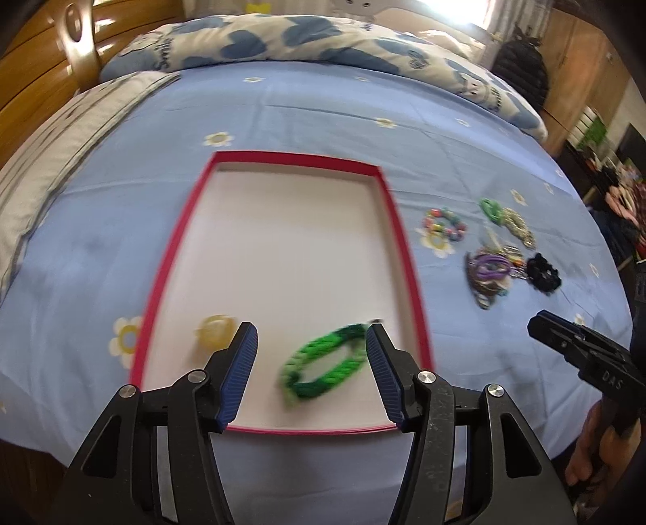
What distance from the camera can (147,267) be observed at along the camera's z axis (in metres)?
0.200

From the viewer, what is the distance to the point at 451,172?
1.198 feet

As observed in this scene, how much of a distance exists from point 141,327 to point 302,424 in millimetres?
133

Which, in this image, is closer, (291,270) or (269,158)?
(291,270)

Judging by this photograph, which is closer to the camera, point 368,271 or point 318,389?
point 318,389

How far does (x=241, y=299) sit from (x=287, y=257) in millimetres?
58

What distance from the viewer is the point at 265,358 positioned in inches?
6.90

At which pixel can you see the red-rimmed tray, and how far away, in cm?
(169,259), 18.7 cm

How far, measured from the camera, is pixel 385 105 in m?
0.482

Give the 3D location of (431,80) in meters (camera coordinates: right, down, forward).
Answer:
(0.423, -0.661, 0.629)

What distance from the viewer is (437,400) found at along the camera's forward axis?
63 millimetres

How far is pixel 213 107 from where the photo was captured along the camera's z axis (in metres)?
0.387

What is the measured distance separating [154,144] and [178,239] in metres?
0.246

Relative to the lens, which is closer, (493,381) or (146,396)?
(146,396)

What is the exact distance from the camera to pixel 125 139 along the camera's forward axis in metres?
0.319

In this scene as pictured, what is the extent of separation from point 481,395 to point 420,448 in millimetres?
38

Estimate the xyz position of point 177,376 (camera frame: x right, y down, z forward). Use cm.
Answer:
(-10.1, 8.2, 15.4)

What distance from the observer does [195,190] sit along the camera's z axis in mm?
228

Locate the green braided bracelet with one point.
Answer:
[323, 363]
